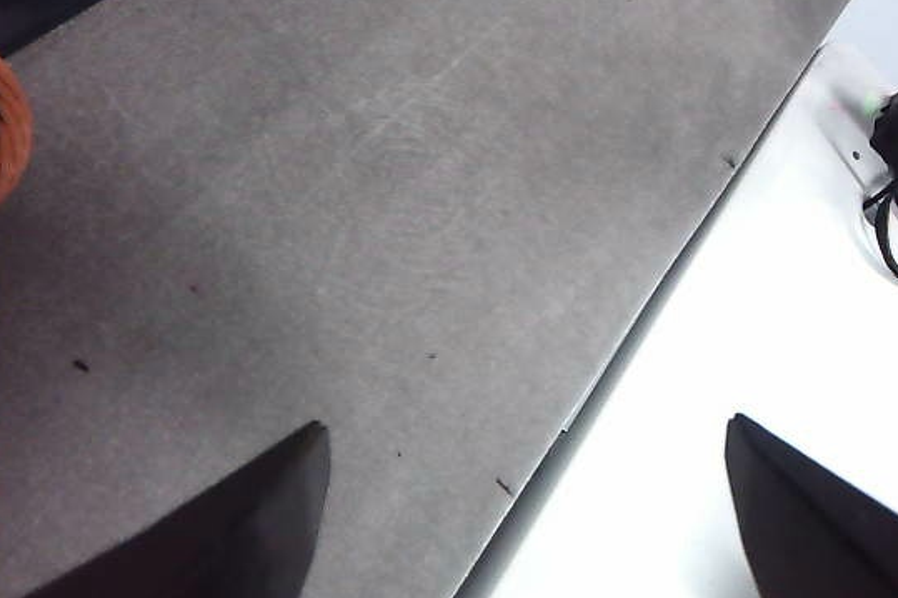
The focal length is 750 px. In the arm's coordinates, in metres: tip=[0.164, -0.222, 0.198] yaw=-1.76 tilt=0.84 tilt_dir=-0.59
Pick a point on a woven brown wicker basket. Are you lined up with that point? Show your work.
Woven brown wicker basket: at (9, 119)
Spot straight below the gripper: (340, 517)
Error right in the image ≈ -0.111 m
Error up in the image ≈ 0.097 m
Image right, in the arm's axes = (cos(yaw), sin(yaw)) = (cos(-1.76), sin(-1.76)) = (-0.188, -0.982)
Image up, in the arm's axes = (-sin(yaw), cos(yaw)) = (0.982, -0.188)
Move = error right × image right + error up × image up = -0.111 × (-0.188, -0.982) + 0.097 × (0.982, -0.188) = (0.116, 0.091) m
Goal = tip + move = (0.164, -0.222) + (0.116, 0.091) = (0.280, -0.131) m
Length of the move = √(0.116² + 0.091²) = 0.147 m
Lined up (within 0.02 m)? 0.147 ≥ 0.02, so no
